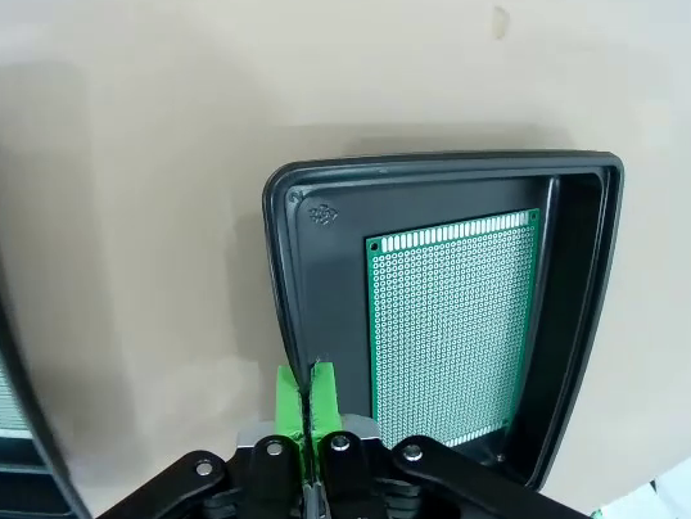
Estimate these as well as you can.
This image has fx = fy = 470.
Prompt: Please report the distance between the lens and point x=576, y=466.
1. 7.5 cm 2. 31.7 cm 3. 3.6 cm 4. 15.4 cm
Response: 2

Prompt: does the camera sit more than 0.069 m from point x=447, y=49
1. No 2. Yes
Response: 2

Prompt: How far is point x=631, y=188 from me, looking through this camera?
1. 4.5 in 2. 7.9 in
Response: 2

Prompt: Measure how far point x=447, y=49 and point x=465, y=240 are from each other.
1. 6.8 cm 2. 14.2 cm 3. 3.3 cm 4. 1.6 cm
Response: 1

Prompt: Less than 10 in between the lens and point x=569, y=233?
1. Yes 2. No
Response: 1

